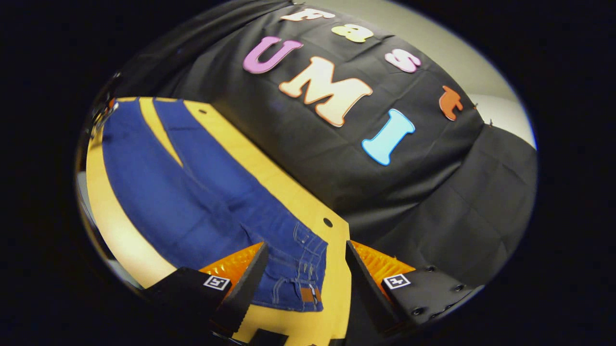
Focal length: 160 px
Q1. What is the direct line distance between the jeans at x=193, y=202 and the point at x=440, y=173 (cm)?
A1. 107.4 cm.

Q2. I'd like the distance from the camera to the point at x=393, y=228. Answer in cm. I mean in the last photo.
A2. 78.1 cm.

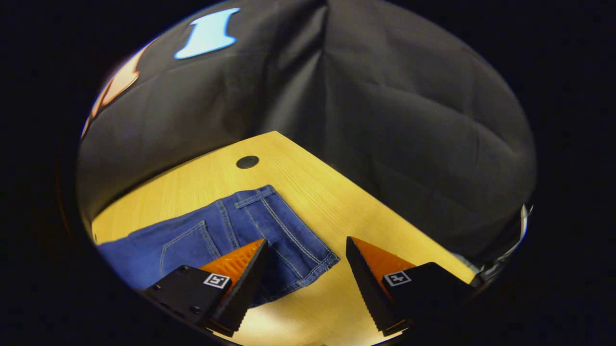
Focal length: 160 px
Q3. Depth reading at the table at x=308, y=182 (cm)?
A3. 29.0 cm.

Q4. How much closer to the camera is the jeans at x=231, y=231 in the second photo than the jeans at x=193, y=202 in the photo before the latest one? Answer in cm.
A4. 7.4 cm.

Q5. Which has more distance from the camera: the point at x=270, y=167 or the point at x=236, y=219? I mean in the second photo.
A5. The point at x=270, y=167.

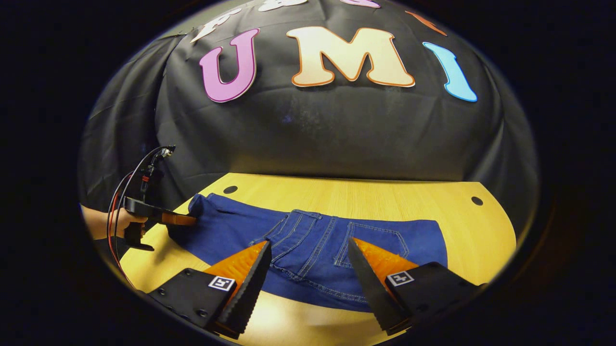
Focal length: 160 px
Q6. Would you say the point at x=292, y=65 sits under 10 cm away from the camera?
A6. No.

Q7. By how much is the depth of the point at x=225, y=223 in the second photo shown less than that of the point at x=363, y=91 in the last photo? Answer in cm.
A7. 15.7 cm.

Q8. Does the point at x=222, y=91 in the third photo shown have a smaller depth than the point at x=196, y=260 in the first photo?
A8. No.

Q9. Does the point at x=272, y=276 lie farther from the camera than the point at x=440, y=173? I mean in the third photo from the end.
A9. No.

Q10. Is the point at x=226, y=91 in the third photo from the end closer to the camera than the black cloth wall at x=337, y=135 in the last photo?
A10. No.

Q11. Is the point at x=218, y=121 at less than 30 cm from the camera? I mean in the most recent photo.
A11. No.

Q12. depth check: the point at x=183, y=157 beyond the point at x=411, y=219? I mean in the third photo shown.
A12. Yes.

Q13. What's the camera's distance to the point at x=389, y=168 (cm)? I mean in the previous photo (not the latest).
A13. 51.1 cm.

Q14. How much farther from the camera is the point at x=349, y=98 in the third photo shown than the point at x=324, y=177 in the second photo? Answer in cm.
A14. 6.6 cm.

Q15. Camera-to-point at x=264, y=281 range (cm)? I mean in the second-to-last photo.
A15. 12.7 cm.

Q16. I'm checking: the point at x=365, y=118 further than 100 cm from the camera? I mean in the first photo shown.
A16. No.

